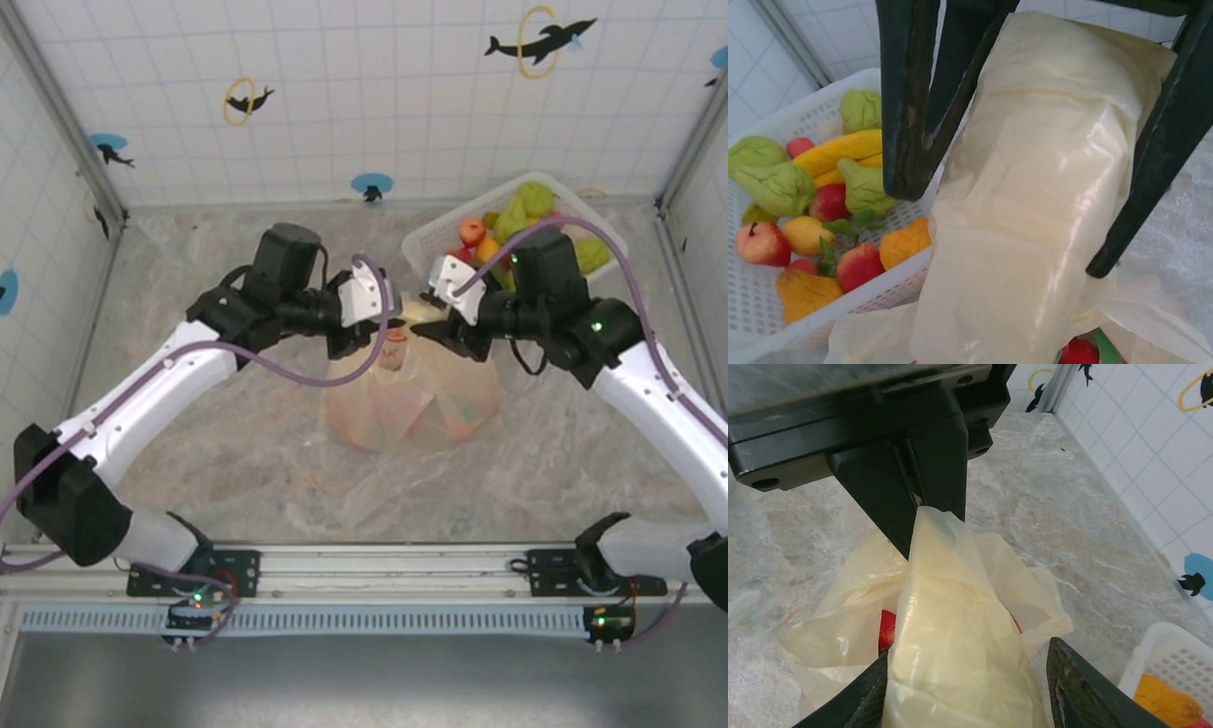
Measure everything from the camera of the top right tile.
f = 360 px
Operator: Along the approach direction, how far is the white basket at (731, 311) past the fingertips? Reply in plain English.
Robot: Approx. 199 mm.
Operator: Compute the up-down displacement of the handle strip at (1033, 211) from the gripper's pointing axis in the end effector's frame. Reply in plain English.
Robot: Target offset 44 mm up.
Operator: How far left or right of the fingertips is the white basket at (731, 311)? Reply in plain English.
Robot: 254 mm left, approximately.
Operator: Sideways, where's the handle strip at (1033, 211) compared to the fingertips? Reply in plain English.
Robot: Should be 7 mm right.
